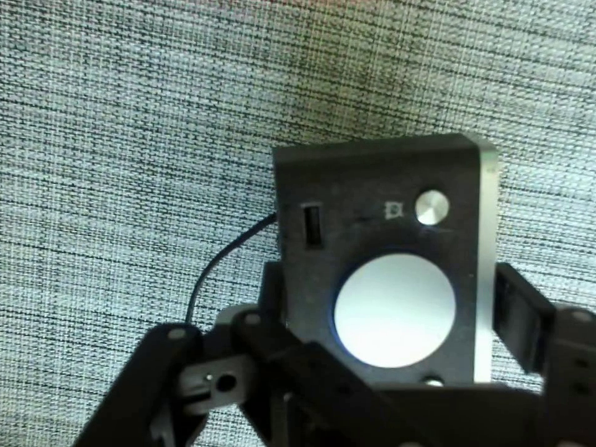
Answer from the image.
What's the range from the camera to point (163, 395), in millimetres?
91
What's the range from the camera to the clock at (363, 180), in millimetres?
140
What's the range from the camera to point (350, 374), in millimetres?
91
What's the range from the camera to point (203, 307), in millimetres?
225
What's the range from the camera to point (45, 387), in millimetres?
237
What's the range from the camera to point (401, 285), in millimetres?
144
